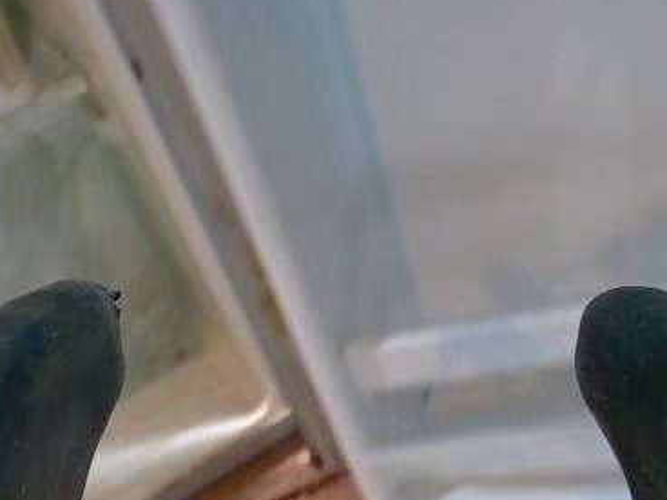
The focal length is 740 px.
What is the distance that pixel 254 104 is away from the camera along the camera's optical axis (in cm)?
22.9

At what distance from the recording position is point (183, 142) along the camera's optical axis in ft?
1.025

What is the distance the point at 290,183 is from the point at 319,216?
0.75 inches

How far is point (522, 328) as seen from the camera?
27.9cm

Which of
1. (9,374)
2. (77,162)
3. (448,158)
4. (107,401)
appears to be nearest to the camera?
(9,374)

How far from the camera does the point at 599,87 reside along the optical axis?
261 mm

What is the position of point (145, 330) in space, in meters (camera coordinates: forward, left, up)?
(0.518, 0.134, -0.058)

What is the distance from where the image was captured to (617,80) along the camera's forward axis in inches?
10.23

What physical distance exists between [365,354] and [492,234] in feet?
0.226

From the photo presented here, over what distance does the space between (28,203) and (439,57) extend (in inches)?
11.08

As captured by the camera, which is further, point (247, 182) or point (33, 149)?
point (33, 149)

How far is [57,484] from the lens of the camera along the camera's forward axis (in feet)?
0.257

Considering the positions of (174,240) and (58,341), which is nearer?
(58,341)

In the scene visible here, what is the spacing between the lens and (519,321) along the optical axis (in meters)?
0.281

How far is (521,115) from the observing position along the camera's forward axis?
0.876 ft

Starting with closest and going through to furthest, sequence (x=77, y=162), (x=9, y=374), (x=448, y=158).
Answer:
(x=9, y=374) < (x=448, y=158) < (x=77, y=162)

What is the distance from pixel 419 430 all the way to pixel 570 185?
0.381ft

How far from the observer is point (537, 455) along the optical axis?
0.315m

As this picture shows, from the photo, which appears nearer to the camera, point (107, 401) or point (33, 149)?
point (107, 401)

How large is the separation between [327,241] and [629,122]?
0.386 feet

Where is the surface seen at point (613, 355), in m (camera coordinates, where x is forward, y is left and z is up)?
(0.094, -0.035, -0.014)

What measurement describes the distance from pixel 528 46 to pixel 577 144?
44 mm

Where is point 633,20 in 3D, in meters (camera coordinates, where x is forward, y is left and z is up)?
(0.247, -0.098, 0.075)
